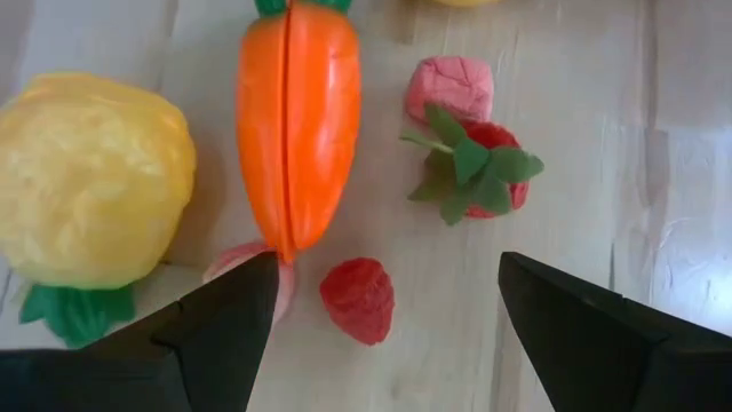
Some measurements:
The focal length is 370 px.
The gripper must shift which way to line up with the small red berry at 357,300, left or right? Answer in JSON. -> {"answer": "left"}
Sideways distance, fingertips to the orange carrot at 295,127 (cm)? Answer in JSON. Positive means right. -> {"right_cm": -2.8}
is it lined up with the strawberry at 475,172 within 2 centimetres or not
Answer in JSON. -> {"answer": false}
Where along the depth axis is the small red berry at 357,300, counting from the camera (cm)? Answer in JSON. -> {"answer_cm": 11.5}
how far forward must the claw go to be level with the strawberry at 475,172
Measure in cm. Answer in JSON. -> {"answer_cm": 1.0}
